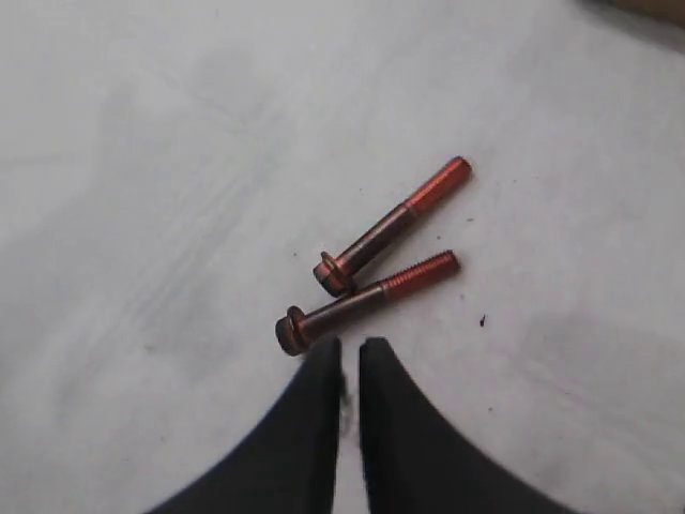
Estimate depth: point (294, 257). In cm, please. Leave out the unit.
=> 22.5
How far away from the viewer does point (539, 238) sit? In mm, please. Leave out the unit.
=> 189
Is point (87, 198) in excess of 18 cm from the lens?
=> yes
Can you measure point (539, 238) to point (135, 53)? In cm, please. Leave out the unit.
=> 25.7
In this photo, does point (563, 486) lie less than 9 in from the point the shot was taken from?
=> yes
